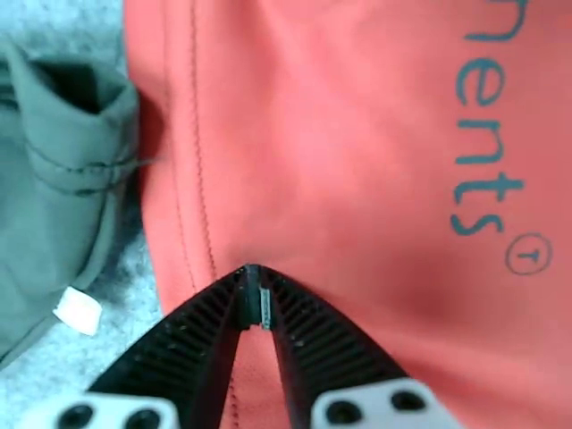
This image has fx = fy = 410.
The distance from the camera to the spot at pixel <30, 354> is 13.5cm.
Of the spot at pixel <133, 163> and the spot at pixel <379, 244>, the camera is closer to the spot at pixel <133, 163>.
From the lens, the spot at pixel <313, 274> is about 12.0cm away.
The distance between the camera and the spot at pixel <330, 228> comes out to 11.6cm.
